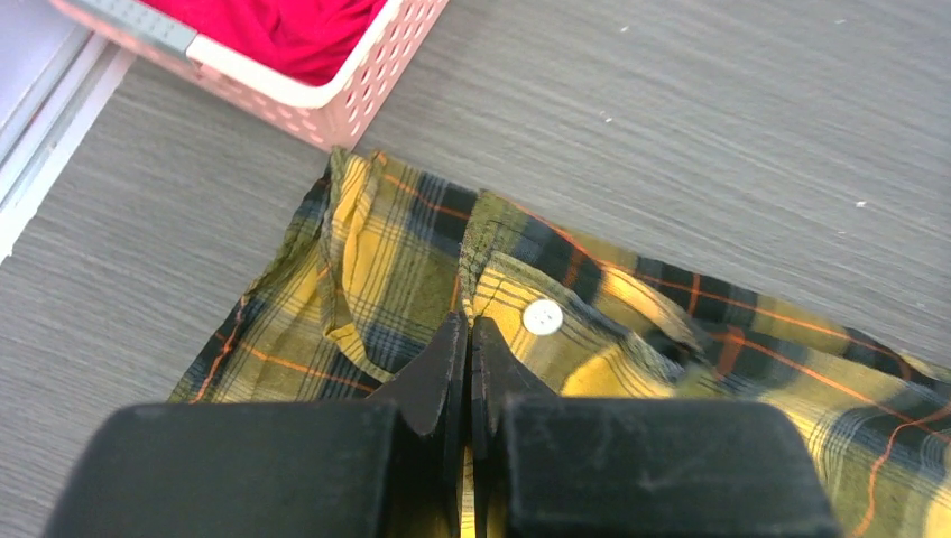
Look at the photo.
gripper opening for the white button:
2cm
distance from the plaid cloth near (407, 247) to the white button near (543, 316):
8cm
